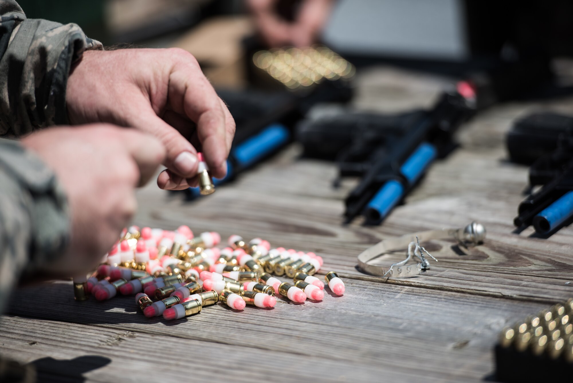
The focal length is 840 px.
The real-world width of the pink tipped cartridge seen at 199,297 is close to 1.0 cm.
Lengthwise, the pink tipped cartridge seen at 199,297 comes in at around 3.2 cm.
